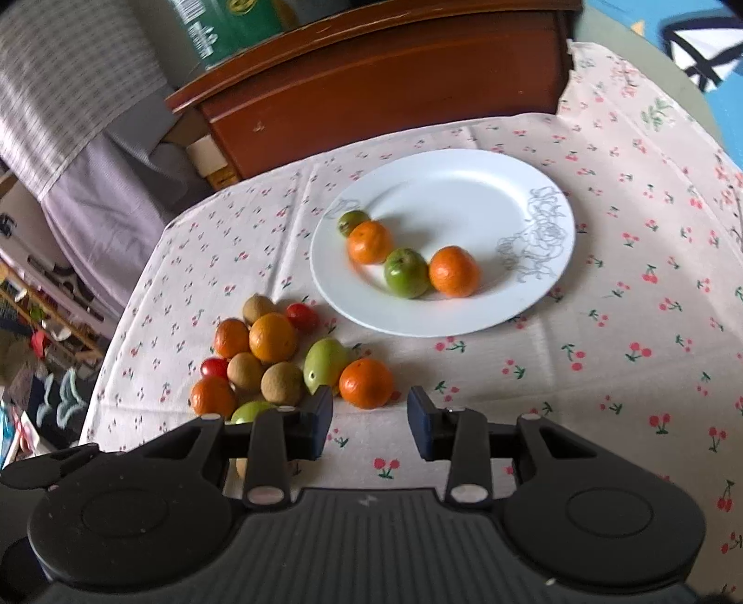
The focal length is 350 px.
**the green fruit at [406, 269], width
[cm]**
3 cm

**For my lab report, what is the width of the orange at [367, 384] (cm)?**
3 cm

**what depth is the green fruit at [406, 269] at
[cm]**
21 cm

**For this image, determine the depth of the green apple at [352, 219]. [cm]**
26 cm

